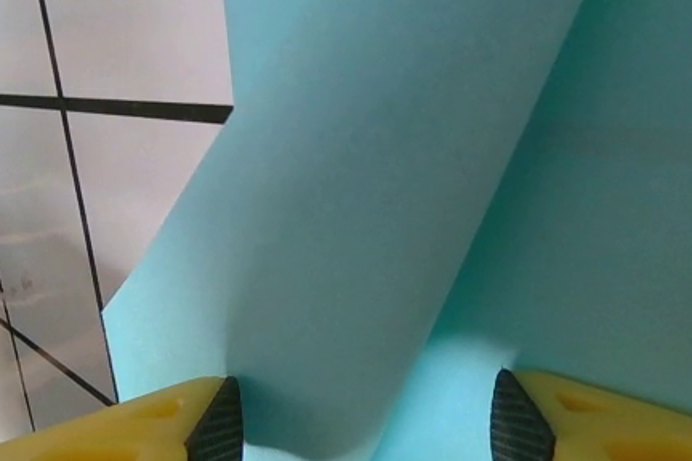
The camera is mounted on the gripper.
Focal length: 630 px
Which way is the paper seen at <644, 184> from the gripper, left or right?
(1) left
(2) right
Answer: (2) right
